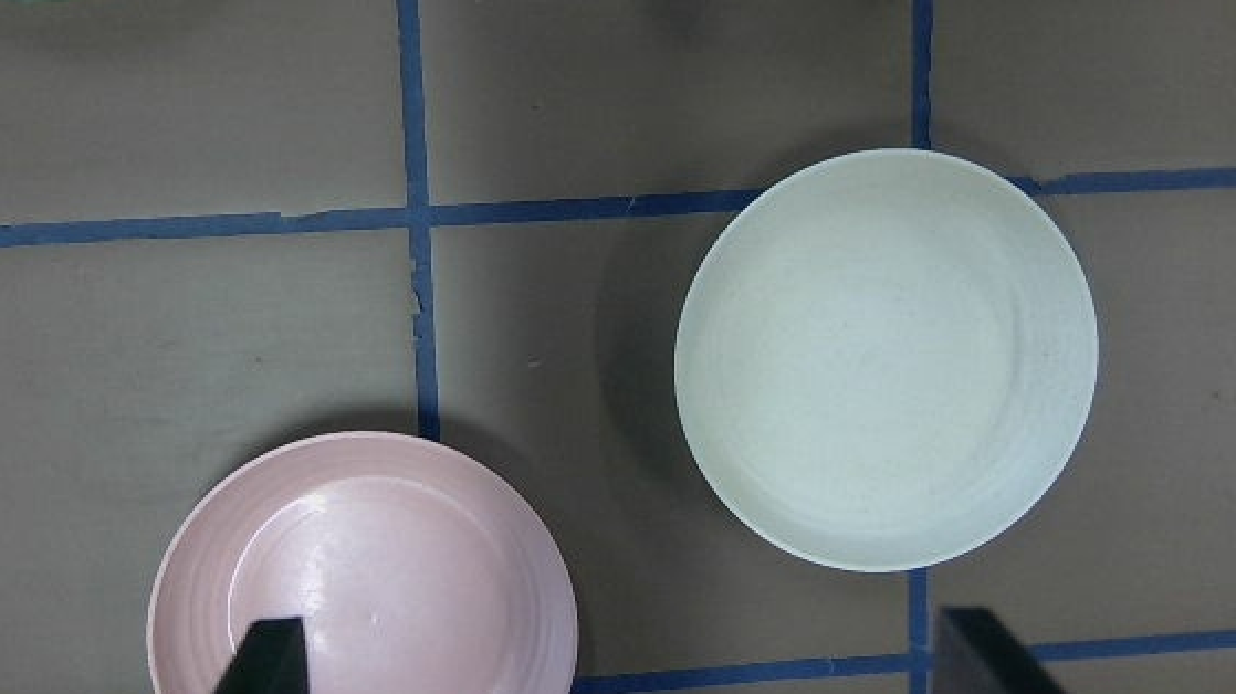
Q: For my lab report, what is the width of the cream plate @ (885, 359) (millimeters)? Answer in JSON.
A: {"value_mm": 204}
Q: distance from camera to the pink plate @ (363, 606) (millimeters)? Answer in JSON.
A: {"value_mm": 511}
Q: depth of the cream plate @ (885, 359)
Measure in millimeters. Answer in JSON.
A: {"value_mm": 505}
